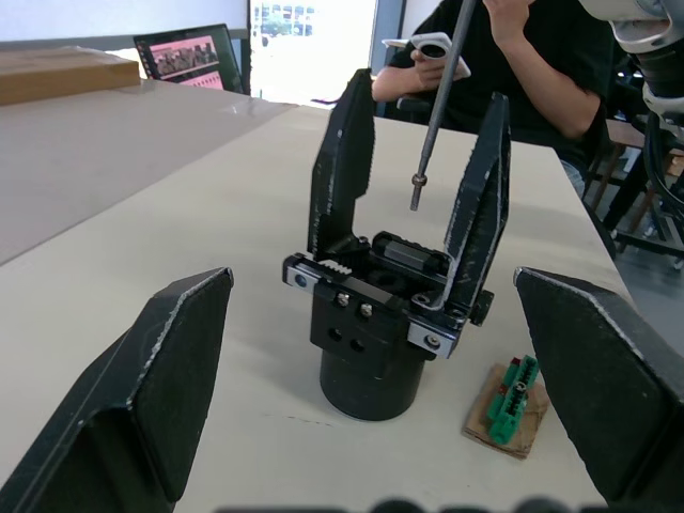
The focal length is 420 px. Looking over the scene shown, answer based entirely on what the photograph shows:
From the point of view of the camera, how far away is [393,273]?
7.00 inches

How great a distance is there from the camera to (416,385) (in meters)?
0.183

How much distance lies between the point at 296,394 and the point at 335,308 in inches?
2.45

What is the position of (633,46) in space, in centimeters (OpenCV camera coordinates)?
(18.2, -13.0, 26.1)

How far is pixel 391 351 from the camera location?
0.148 m

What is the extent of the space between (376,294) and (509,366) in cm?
9.8

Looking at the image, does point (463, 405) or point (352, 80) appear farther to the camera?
point (463, 405)

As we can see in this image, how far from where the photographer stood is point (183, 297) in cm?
7.6

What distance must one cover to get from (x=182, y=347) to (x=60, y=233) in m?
0.253

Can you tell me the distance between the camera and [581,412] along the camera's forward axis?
0.246 feet

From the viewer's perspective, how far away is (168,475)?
6.6cm

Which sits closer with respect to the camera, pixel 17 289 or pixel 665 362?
pixel 665 362

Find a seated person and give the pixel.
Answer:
(502, 64)

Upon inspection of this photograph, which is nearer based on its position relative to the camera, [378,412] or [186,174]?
[378,412]

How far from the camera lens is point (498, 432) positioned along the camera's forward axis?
0.179m

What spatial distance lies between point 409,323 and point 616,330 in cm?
8.4

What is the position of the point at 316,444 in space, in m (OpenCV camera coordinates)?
(-0.010, 0.078, 0.173)

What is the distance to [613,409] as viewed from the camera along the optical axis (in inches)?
2.64
